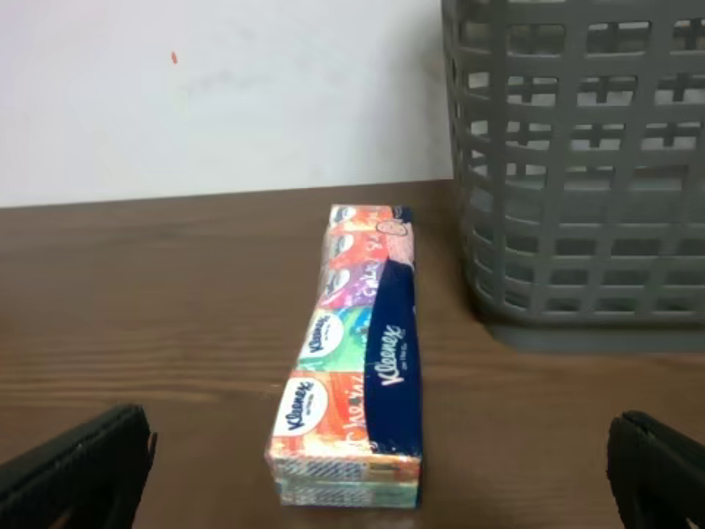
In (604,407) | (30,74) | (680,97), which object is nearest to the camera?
(680,97)

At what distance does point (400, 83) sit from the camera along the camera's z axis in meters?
0.553

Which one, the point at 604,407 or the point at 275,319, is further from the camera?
the point at 275,319

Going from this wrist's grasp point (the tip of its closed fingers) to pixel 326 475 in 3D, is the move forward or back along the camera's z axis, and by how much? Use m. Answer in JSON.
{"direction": "forward", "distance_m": 0.137}

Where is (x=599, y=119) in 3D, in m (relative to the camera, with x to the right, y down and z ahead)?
(0.120, -0.070, 0.224)

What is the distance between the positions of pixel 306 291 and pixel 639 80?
0.300 meters

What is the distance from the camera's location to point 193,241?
526 millimetres

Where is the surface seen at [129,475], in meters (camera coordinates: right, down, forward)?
(-0.042, 0.040, 0.091)

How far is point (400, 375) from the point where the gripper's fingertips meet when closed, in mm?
166

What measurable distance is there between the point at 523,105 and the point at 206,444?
0.266 meters

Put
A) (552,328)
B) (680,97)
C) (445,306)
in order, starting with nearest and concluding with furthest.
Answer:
(680,97), (552,328), (445,306)

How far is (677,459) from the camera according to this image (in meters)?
0.070

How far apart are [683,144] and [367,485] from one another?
23.0cm

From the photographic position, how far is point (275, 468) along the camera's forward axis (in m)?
0.231

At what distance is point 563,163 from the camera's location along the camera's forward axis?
240 mm

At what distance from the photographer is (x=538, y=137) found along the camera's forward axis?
236 millimetres

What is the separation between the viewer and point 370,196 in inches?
23.32

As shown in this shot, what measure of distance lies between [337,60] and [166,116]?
0.710 ft

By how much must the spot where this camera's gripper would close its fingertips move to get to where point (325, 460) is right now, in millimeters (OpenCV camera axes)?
(-17, 59, 130)

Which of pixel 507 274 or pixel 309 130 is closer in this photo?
pixel 507 274

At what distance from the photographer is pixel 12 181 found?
63.3cm

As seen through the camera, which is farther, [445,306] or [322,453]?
[445,306]

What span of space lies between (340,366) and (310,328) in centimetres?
3.8

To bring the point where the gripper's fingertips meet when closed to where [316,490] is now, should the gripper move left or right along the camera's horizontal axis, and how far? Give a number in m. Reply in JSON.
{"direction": "left", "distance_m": 0.022}

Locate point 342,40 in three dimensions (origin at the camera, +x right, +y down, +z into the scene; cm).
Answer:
(-1.0, -25.0, 53.2)

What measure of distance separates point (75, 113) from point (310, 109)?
0.281 m

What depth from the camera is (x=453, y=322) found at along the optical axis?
1.235 feet
